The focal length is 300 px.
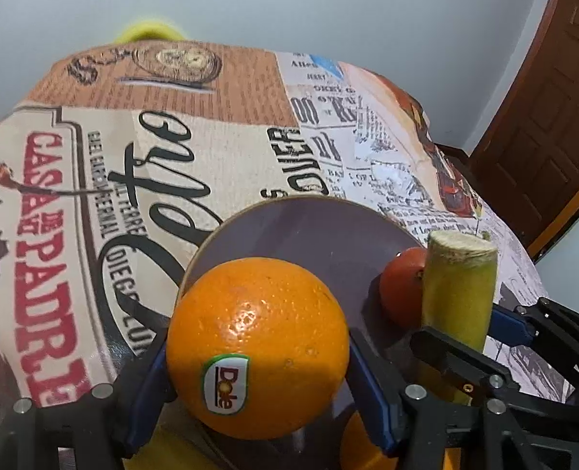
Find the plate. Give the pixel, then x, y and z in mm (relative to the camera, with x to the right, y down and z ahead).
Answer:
(323, 240), at (22, 3, 195)

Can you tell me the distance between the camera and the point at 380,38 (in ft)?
3.641

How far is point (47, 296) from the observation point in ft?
0.397

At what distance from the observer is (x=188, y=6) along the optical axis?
79.0 centimetres

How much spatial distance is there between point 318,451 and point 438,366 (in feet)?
0.238

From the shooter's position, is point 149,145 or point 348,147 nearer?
point 149,145

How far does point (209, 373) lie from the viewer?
7.4 centimetres

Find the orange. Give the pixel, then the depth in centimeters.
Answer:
(258, 348), 7.7 centimeters

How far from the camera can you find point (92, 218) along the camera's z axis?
0.555 ft

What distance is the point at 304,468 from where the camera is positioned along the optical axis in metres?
0.110

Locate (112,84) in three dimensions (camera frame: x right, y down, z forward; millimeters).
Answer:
(-197, -180, 264)

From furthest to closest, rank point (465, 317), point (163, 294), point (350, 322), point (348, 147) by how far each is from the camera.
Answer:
point (348, 147) > point (350, 322) > point (163, 294) > point (465, 317)

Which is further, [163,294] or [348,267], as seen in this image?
[348,267]

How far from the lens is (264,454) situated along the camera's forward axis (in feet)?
0.356

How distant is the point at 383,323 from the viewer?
17.8cm

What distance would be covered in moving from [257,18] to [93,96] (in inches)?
37.87

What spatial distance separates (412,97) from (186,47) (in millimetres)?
428

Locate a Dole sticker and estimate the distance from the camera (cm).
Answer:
[226, 385], 7.3 cm

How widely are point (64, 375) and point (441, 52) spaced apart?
70.93 inches

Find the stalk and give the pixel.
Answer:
(460, 283)

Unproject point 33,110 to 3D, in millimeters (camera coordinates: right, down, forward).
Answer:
(-255, -136, 197)
